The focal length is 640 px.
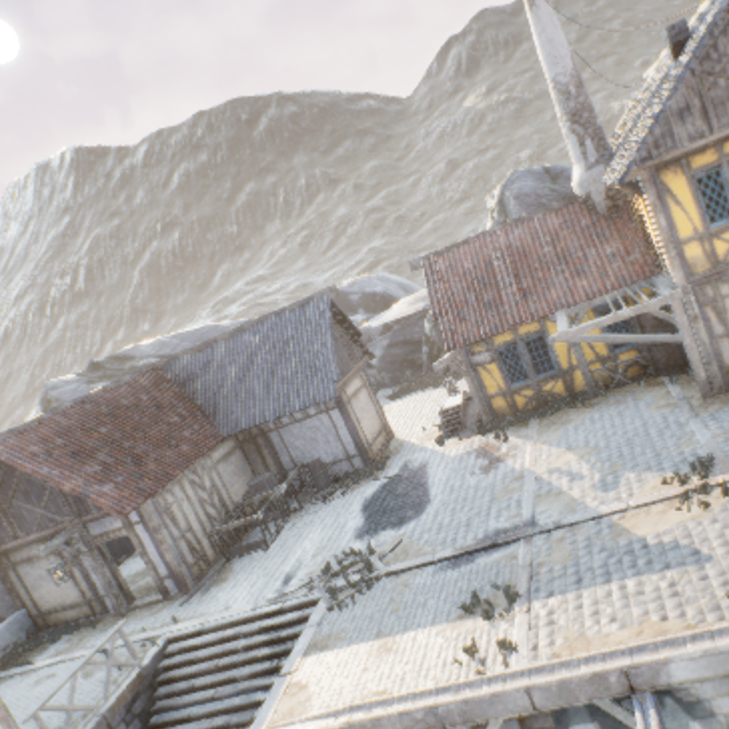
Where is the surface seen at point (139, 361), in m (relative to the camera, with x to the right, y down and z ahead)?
(-13.19, -0.16, 39.41)

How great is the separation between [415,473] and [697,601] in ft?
35.9

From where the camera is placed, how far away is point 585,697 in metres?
8.82

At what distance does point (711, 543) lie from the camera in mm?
10199

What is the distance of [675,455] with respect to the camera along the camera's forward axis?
13.5 metres

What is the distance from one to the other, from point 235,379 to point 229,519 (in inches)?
188

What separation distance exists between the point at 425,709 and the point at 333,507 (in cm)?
1041

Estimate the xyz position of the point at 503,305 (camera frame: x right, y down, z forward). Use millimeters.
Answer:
(4388, -1827, 19597)

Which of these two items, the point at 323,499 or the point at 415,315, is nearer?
the point at 323,499

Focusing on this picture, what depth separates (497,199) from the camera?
27.9 metres

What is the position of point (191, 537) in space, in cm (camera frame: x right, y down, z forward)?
(-489, 499, 1894)

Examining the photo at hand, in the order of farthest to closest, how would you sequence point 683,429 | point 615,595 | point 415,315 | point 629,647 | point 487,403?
point 415,315, point 487,403, point 683,429, point 615,595, point 629,647

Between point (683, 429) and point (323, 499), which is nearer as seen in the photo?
point (683, 429)

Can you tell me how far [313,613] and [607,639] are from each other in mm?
6841

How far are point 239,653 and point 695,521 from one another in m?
10.3

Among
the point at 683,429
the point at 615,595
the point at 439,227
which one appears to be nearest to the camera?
the point at 615,595

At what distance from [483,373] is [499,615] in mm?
10075

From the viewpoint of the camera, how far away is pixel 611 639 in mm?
9201

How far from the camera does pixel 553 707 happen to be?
9093 mm

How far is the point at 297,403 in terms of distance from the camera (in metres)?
20.9

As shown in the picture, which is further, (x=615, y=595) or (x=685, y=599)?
(x=615, y=595)

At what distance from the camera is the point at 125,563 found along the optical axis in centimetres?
2367

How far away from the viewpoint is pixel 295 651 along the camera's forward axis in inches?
507
